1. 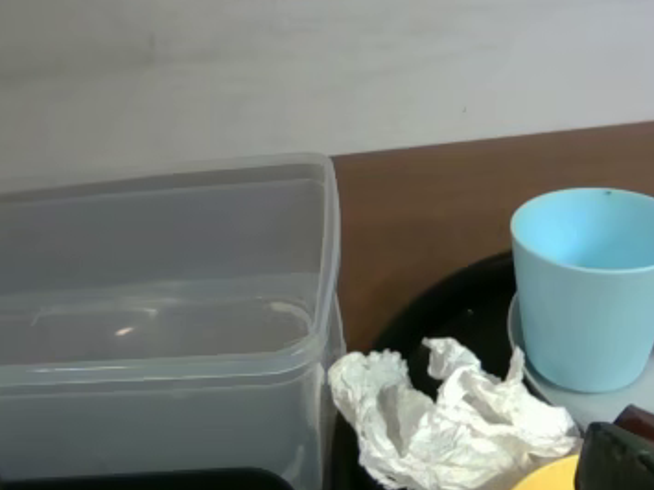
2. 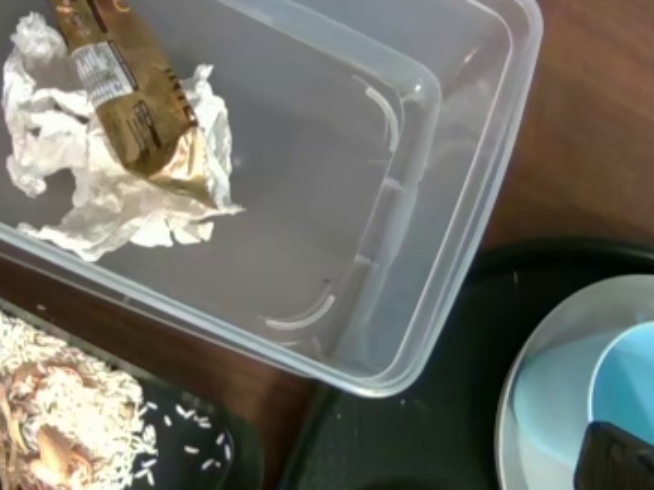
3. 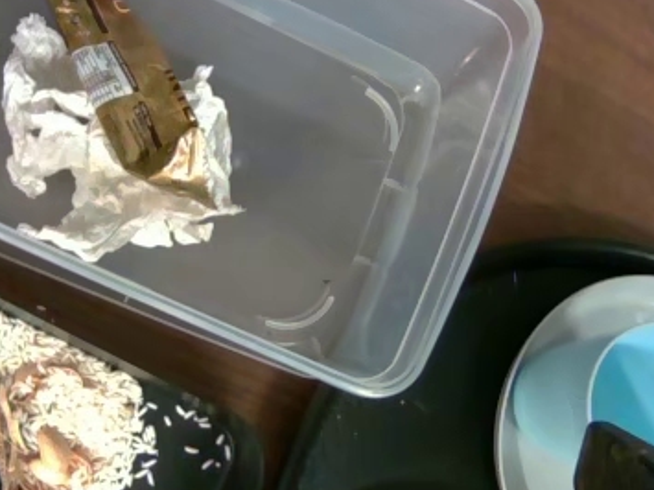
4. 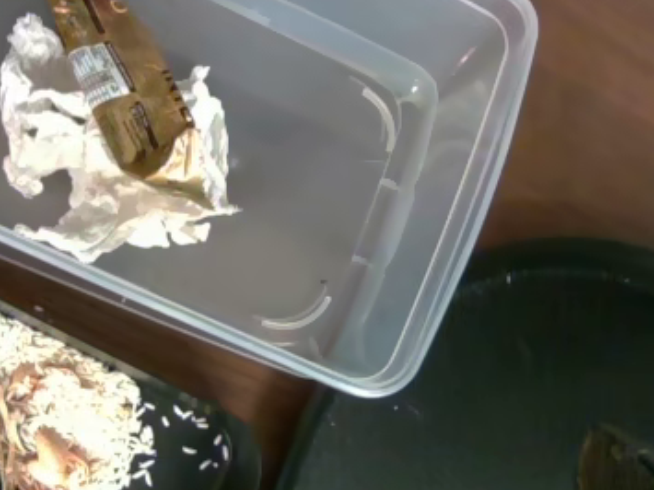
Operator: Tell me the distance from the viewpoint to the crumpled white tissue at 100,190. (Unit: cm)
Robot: 26.1 centimeters
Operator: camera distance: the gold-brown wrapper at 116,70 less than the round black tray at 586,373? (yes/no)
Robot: Yes
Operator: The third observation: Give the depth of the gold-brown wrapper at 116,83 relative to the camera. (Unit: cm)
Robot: 26.5 centimeters
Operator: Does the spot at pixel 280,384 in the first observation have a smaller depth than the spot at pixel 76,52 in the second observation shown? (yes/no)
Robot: Yes
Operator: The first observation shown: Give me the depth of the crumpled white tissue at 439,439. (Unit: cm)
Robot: 24.5 centimeters
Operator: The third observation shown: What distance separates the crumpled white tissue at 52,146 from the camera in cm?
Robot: 26.3 centimeters
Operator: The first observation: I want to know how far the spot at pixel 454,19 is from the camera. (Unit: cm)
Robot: 56.5 centimeters
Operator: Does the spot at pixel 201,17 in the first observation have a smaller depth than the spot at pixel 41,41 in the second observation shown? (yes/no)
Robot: No
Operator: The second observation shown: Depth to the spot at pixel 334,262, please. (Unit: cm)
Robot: 32.5 centimeters
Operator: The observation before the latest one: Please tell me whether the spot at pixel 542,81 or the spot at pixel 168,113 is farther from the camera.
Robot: The spot at pixel 542,81
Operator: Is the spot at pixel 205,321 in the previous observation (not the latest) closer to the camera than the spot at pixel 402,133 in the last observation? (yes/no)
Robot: Yes
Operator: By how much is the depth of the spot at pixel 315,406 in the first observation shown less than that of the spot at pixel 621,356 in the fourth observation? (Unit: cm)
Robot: 12.0 centimeters
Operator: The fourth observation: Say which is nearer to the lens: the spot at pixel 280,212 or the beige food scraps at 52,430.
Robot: The beige food scraps at 52,430
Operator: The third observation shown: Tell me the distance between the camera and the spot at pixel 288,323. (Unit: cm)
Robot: 31.2 centimeters
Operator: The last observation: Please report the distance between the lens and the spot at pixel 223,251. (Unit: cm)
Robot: 31.2 centimeters
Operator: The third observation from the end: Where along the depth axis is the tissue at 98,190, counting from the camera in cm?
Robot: 26.0 centimeters
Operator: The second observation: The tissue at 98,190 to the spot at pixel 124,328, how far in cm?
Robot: 7.6 centimeters
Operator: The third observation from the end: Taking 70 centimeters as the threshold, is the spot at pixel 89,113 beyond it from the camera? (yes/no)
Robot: No
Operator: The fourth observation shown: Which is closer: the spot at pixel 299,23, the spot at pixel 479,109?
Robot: The spot at pixel 479,109
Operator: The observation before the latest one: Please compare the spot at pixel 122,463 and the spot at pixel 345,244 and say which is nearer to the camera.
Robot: The spot at pixel 122,463
